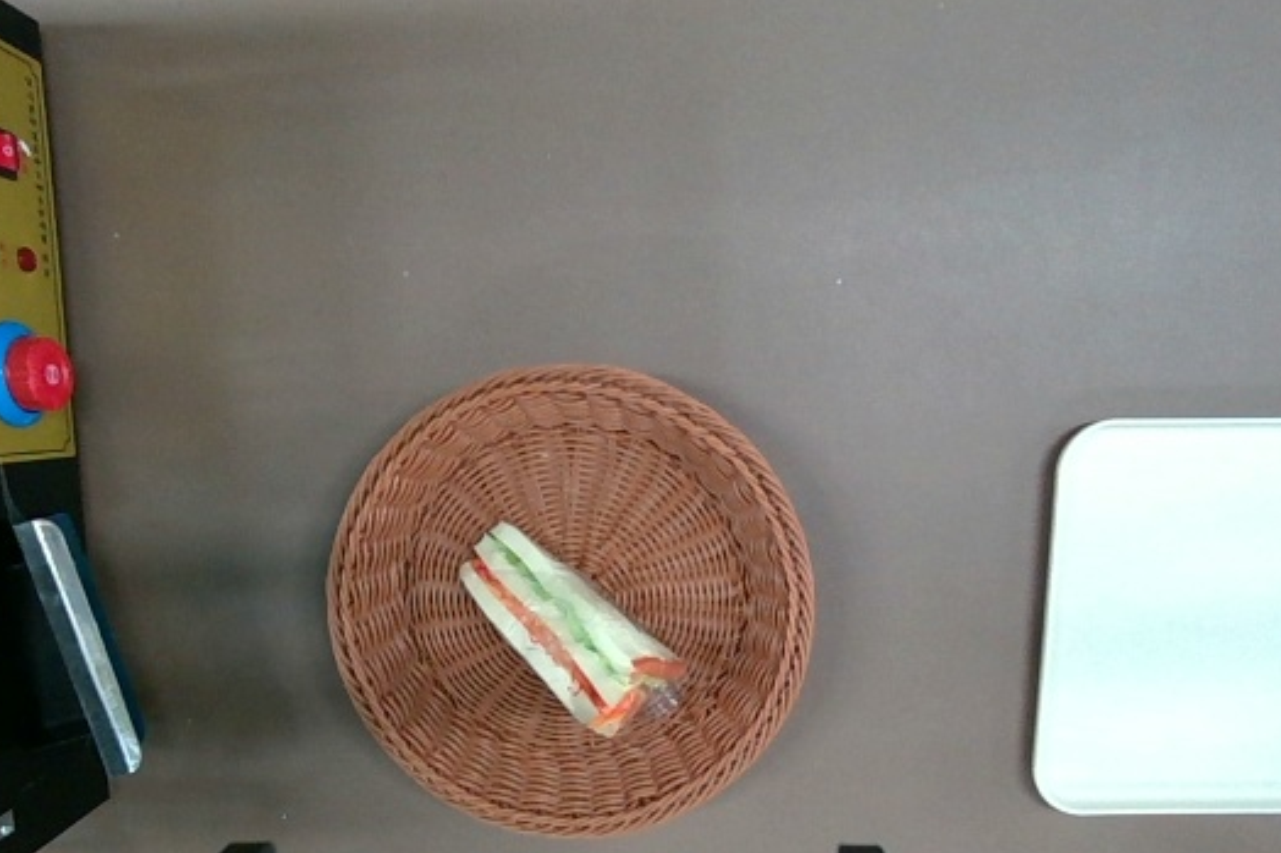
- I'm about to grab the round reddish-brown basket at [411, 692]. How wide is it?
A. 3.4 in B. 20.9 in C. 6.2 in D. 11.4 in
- D
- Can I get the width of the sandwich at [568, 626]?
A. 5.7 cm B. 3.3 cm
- A
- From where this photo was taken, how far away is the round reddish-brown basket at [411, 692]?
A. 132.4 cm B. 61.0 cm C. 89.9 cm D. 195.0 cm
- B
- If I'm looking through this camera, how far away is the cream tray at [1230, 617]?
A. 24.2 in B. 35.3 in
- A
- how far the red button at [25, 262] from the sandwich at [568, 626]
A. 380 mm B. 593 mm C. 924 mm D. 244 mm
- A
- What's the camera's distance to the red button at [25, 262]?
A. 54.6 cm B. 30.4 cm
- A
